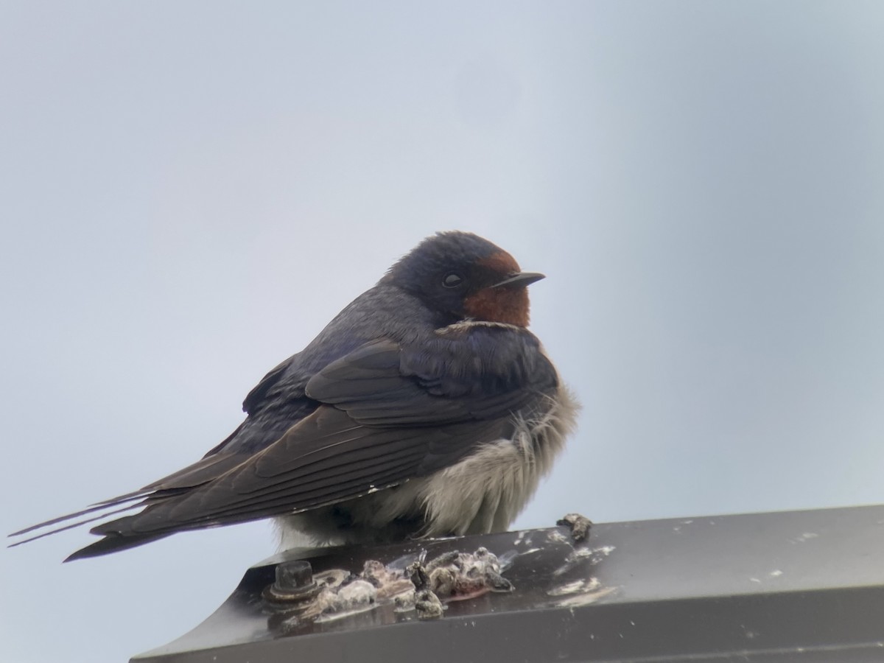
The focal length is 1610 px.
the bird near (376,421), width Answer: 66 millimeters.
Identify the one closer to the camera: the hex bolt near (292,583) or the bird near (376,421). Answer: The hex bolt.
Jaw opening for the hex bolt near (292,583)? Answer: 11 millimeters.
